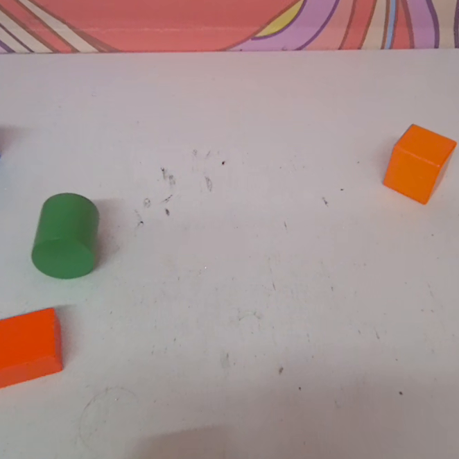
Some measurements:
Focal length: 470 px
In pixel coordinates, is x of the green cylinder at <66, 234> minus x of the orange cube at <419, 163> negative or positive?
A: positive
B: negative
B: negative
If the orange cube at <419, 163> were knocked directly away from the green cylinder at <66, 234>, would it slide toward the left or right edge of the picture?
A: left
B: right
B: right
